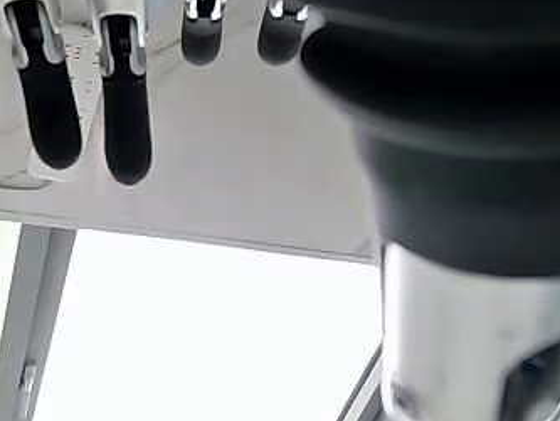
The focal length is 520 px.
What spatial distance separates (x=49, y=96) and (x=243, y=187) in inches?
29.46

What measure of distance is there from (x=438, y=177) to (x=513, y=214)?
10 mm

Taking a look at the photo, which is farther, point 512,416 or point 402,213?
point 512,416

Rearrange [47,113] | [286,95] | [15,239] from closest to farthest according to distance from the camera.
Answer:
[47,113] < [286,95] < [15,239]

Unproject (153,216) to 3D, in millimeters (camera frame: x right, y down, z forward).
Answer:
(-210, 10, 856)

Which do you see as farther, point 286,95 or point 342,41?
point 286,95

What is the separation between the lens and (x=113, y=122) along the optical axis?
14.5 centimetres

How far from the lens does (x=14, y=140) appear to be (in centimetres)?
70.6

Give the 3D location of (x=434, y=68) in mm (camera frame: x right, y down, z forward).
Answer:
(18, -17, 64)

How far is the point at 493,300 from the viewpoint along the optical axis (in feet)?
0.272

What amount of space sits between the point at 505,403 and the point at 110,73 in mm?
119

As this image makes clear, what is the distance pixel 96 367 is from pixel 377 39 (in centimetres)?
158.2

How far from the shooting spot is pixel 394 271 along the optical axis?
0.090 m

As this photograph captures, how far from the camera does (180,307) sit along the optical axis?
144.2 centimetres

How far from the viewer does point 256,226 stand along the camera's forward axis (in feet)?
3.033

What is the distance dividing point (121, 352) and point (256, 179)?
855 millimetres

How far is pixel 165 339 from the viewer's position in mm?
1487

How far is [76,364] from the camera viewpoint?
1450 mm

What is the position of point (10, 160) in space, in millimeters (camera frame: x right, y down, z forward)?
(-394, -72, 719)

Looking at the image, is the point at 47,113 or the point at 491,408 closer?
the point at 491,408

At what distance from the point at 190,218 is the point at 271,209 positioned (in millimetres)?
140

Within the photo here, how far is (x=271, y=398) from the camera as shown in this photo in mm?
1737

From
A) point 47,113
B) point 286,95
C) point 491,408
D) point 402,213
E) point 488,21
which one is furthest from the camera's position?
point 286,95
